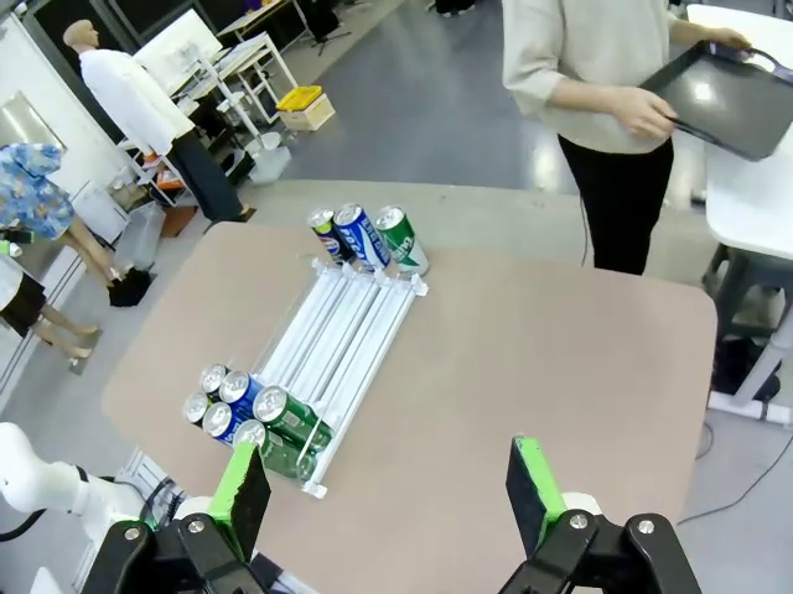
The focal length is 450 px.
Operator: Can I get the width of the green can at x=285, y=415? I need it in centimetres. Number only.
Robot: 5.0
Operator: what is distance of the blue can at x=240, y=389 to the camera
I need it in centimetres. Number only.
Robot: 59.1
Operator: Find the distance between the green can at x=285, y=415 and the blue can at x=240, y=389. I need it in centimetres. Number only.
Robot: 8.6
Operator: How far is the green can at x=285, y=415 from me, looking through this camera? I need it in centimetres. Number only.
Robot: 55.3
